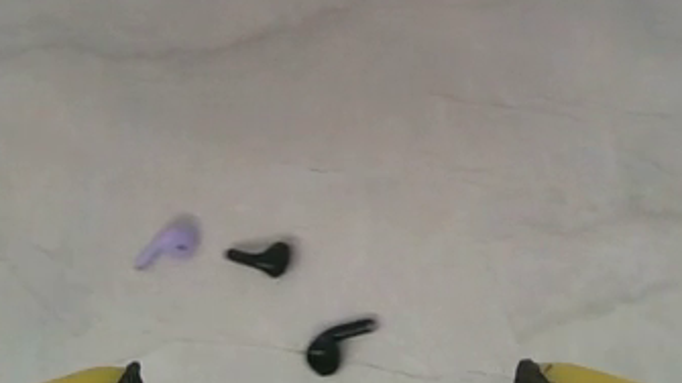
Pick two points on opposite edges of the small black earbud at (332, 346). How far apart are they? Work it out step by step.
Physical size ~ 3.0 cm
Endpoints: (311, 368), (361, 318)
Size in pixels = sqrt((361 - 311)**2 + (368 - 318)**2) = 71 px
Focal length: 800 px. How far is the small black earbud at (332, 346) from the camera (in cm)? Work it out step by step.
Distance from the camera = focal length * physical size / size in pixels = 800 * 3.0 / 71 = 33.8 cm
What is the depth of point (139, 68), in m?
0.420
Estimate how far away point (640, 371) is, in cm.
30.1
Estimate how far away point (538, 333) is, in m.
0.317
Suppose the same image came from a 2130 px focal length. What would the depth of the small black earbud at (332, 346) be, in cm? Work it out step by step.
Distance from the camera = focal length * physical size / size in pixels = 2130 * 3.0 / 71 = 90.0 cm
